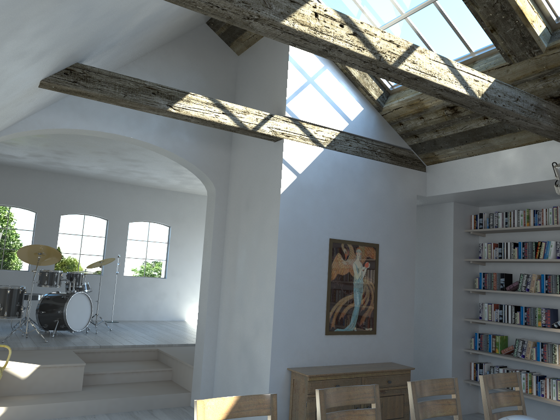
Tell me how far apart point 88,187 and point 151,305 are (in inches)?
114

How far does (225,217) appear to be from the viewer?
6129 millimetres

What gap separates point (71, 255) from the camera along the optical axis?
394 inches

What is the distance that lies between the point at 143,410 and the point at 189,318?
18.2 feet

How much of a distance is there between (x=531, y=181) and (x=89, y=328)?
287 inches

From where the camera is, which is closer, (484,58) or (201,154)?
(484,58)

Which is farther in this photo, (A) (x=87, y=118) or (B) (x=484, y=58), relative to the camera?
(A) (x=87, y=118)

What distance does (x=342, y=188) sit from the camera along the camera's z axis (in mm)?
5539

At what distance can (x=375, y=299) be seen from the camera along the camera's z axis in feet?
18.5

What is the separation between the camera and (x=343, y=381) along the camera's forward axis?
16.0 feet

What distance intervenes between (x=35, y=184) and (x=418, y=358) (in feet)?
25.7

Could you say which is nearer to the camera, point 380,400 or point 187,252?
point 380,400

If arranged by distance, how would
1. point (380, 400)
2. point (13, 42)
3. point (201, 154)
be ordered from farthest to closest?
point (201, 154) → point (380, 400) → point (13, 42)

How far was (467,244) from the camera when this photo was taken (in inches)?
261

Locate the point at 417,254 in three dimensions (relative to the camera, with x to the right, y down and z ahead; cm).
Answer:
(198, 64, 698)

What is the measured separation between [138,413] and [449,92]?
185 inches

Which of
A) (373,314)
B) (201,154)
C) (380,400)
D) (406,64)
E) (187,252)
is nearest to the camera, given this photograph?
(406,64)

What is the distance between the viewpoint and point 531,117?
4.18 meters

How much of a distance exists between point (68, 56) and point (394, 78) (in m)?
2.50

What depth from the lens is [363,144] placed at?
579cm

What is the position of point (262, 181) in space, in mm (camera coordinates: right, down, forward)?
(-193, -316, 5444)

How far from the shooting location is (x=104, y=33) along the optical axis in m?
3.78

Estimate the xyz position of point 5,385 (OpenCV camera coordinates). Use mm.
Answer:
(-3013, 1931, 5328)
